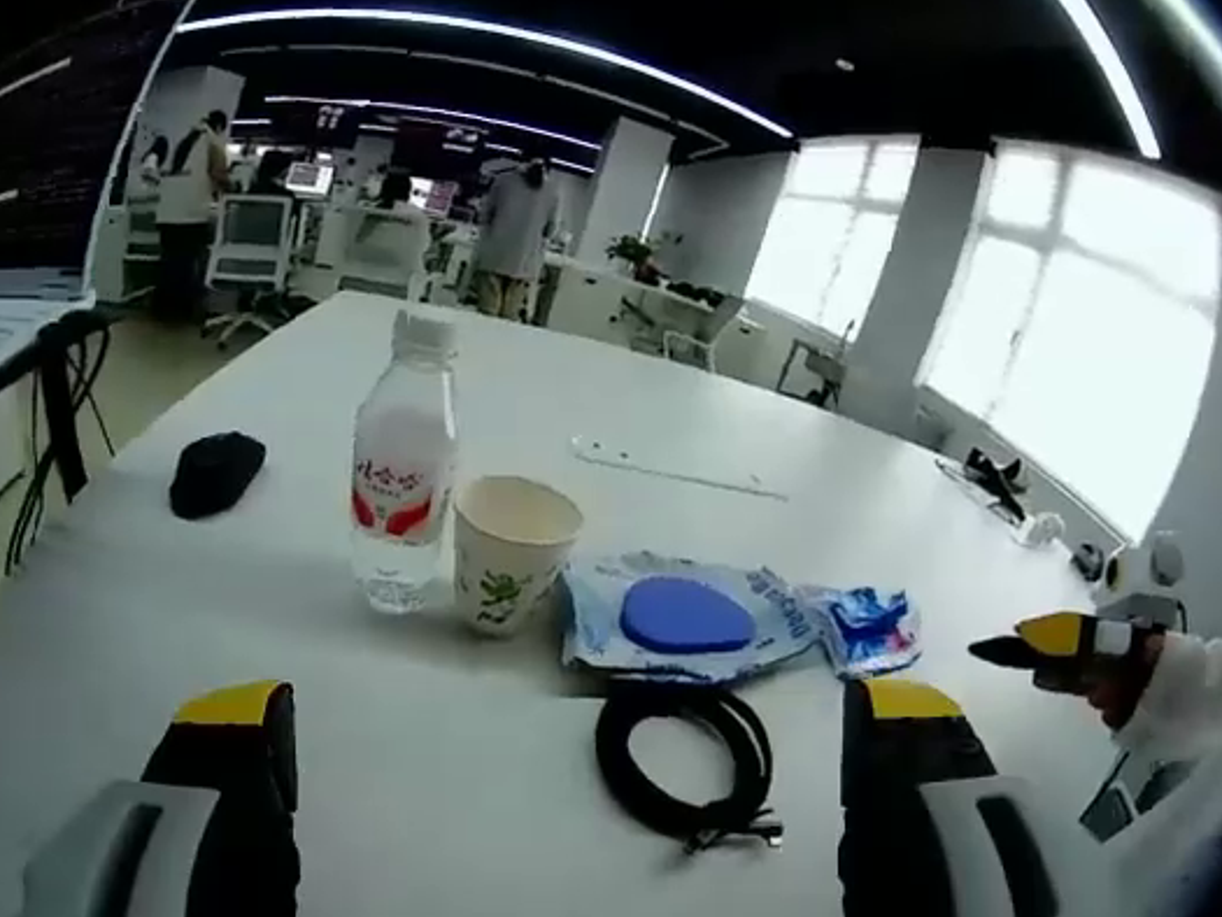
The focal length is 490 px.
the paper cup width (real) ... 60 mm.
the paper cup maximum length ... 88 mm.
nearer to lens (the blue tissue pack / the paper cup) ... The paper cup.
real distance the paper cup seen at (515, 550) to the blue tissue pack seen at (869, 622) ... 335 mm.
